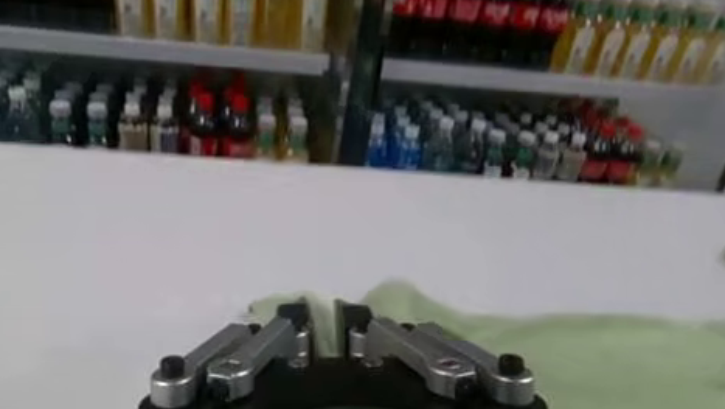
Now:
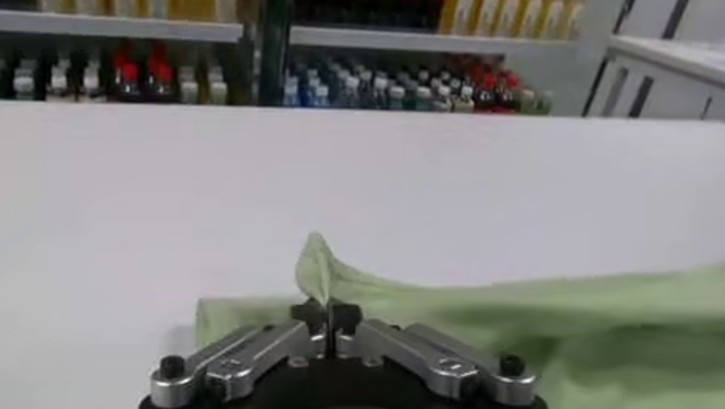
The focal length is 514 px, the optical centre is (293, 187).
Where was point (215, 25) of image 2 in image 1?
[299, 56]
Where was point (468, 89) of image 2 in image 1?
[579, 137]
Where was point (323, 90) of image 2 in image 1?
[413, 132]
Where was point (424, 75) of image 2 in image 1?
[527, 118]
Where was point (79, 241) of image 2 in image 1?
[90, 395]
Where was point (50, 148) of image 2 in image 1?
[83, 219]
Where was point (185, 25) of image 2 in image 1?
[267, 55]
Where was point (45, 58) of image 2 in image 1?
[122, 83]
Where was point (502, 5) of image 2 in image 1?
[628, 42]
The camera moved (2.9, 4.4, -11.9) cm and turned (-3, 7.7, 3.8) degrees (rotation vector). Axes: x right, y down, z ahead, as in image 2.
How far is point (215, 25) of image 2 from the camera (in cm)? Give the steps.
Match in image 1: (299, 56)
Lens distortion: small
With the camera's turn undone = (299, 56) rotated by (3, -7.7, -3.8) degrees = (219, 28)
Shift in x = 219 - 215 = 4 px, too small to triangulate
Depth ≈ 114.5 cm
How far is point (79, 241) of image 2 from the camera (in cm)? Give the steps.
Match in image 1: (90, 395)
Lens distortion: small
With the camera's turn undone = (90, 395) rotated by (3, -7.7, -3.8) degrees = (25, 392)
Shift in y = 392 - 241 = 151 px
Pixels from centre = 392 - 187 = 205 px
Depth = (focal length * move down - pixels from centre * move ahead) / shift = (514 * 4.4 - 205 * (-11.9)) / 151 = (2261.6 - (-2439.5)) / 151 = 4701.1 / 151 = 31.1 cm
